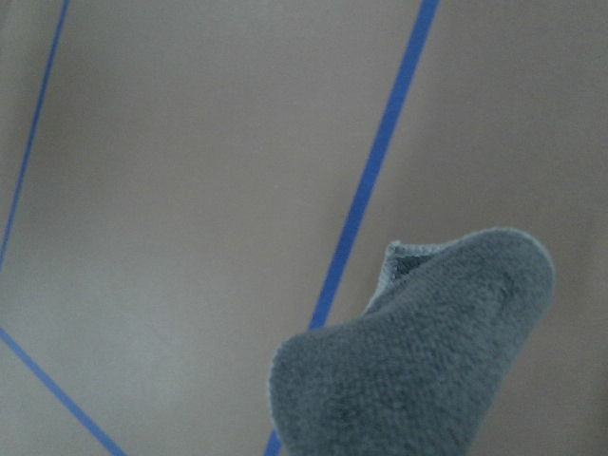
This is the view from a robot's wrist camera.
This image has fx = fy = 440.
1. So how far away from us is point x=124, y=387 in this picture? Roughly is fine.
Point x=124, y=387 lies at roughly 14 inches from the camera.
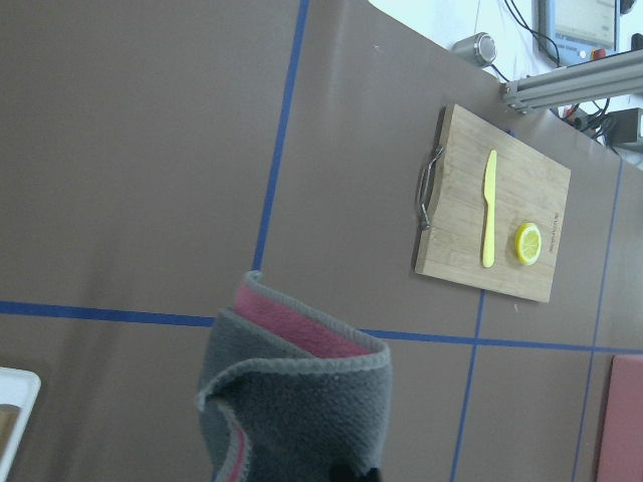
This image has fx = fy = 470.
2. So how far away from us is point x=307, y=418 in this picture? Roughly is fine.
Point x=307, y=418 lies at roughly 6 inches from the camera.
